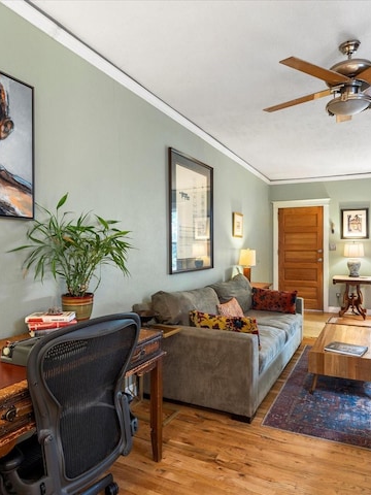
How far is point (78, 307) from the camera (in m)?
1.94
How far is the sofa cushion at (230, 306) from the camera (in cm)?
352.1
